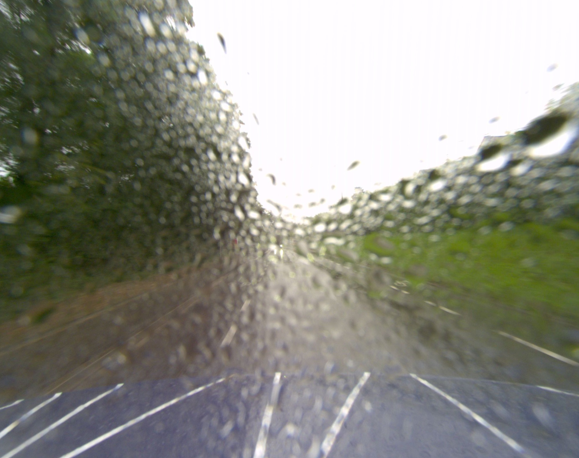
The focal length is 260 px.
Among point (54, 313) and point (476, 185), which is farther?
point (476, 185)

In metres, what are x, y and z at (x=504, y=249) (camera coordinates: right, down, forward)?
(6.24, 0.62, 7.95)

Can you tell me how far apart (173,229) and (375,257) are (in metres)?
10.6

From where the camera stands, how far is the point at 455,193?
479 inches

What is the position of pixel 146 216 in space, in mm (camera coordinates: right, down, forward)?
(-5151, -425, 9249)

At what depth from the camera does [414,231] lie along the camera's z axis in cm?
1627

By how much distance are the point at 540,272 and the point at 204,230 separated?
1408 cm

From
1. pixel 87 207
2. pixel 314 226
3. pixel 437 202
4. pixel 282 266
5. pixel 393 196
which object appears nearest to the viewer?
pixel 87 207

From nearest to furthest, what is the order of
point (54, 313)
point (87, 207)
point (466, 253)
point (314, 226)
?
point (54, 313) < point (87, 207) < point (466, 253) < point (314, 226)

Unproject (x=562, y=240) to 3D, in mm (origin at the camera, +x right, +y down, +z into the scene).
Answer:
(6921, 306, 7029)

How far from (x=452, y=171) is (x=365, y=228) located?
37.9 feet

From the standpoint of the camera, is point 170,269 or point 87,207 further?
point 170,269

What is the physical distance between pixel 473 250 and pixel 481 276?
67.5 inches

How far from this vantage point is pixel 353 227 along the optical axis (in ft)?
88.5

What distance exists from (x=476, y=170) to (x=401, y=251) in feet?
14.8

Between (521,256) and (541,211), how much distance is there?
115 inches

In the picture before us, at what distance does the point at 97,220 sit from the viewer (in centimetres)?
695

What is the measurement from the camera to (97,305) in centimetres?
621

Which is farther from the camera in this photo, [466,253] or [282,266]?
[282,266]

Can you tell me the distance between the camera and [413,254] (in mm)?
11879

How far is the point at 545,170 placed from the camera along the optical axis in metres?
8.16

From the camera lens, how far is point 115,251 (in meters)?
8.11

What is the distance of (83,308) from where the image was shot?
584 centimetres
